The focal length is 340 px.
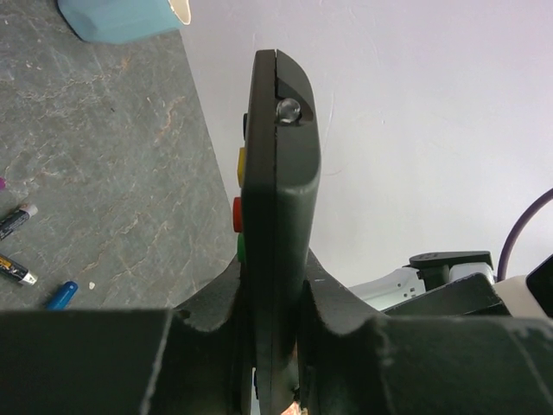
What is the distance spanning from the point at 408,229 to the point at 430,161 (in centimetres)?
16.4

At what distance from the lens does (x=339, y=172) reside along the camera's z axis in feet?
2.49

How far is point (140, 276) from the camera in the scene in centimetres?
37.2

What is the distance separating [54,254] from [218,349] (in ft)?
0.90

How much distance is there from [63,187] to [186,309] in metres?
0.27

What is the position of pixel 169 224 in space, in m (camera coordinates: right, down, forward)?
(-0.154, 0.022, 0.464)

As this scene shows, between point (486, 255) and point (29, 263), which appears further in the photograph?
point (486, 255)

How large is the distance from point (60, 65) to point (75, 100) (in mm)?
33

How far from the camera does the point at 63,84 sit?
0.32 m

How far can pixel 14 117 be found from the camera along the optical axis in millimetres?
256

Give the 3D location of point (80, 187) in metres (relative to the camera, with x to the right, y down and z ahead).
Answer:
(-0.186, -0.019, 0.310)

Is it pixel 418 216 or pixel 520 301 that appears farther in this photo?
pixel 418 216

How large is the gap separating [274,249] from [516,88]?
2.707ft

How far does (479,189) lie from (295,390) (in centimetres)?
78.4

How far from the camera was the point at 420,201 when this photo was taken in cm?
76.9

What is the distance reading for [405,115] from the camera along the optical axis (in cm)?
71.7

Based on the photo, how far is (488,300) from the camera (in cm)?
18.9

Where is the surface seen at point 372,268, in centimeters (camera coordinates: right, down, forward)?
(22.2, 14.7, 82.5)

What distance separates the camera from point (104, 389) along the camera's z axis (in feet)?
0.10

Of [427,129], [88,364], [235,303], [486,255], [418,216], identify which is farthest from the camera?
[418,216]

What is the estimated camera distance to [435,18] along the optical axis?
660mm

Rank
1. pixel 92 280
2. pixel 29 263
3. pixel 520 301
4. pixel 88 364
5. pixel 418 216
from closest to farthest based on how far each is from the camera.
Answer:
1. pixel 88 364
2. pixel 520 301
3. pixel 29 263
4. pixel 92 280
5. pixel 418 216

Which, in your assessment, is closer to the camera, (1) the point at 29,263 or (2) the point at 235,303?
(2) the point at 235,303
